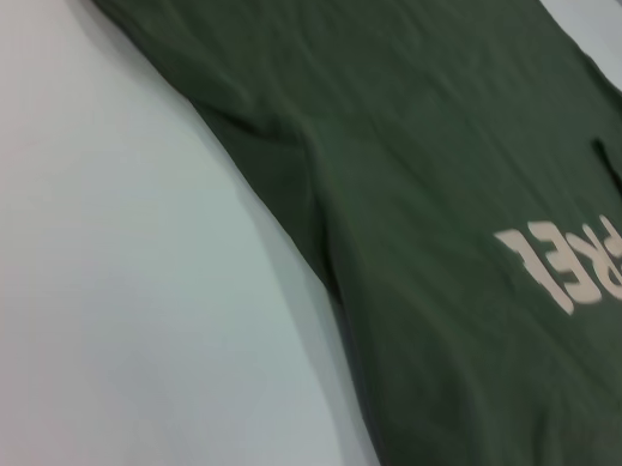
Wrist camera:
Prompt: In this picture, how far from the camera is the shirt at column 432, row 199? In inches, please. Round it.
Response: The shirt at column 432, row 199 sits about 14 inches away.

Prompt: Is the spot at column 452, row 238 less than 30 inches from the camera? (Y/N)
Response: Y

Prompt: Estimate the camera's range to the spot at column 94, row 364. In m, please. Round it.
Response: 0.20 meters.

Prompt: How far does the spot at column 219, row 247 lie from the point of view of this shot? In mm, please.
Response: 259 millimeters.

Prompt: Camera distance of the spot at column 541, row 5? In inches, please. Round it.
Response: The spot at column 541, row 5 sits about 26 inches away.

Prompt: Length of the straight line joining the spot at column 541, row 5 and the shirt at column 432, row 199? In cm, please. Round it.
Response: Roughly 39 centimeters.

